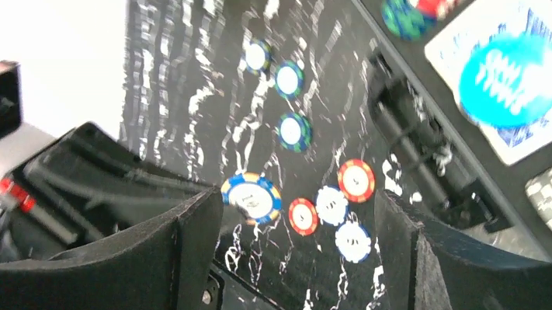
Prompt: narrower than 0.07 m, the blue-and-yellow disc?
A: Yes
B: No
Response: A: Yes

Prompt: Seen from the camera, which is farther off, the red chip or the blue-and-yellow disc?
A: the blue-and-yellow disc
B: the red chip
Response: B: the red chip

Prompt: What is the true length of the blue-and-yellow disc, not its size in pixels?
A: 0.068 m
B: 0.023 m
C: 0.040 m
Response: C: 0.040 m

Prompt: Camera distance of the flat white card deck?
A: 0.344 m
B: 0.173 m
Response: B: 0.173 m

